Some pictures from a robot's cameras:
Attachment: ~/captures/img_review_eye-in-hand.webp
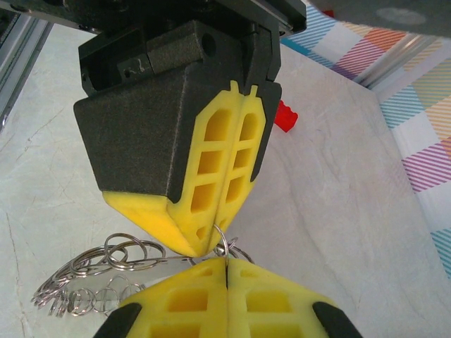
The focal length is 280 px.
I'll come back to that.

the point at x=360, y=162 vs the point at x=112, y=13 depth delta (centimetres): 46.4
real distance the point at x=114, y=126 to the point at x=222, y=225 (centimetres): 5.3
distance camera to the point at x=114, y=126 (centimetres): 8.5
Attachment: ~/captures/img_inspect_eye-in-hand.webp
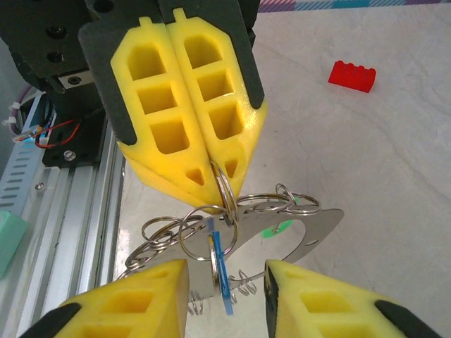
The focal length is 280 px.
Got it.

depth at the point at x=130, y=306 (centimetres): 7.3
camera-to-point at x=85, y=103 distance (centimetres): 35.5
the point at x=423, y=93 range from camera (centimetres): 42.3
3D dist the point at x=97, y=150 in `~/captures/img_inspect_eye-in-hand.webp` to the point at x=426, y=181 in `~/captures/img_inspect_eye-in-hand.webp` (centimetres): 40.9
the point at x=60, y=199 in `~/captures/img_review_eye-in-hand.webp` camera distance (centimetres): 25.5
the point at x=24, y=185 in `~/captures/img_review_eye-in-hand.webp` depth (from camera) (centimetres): 24.7
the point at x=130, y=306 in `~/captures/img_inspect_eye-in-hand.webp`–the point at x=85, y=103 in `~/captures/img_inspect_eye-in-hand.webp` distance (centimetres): 34.3
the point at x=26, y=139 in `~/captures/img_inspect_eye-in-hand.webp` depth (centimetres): 37.0
